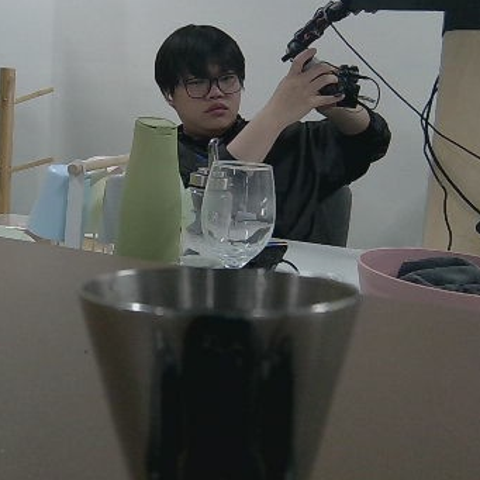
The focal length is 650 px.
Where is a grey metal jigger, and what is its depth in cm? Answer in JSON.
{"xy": [218, 359], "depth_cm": 13.9}
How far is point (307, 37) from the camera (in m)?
1.301
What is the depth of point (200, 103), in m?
1.385
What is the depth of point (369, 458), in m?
0.298
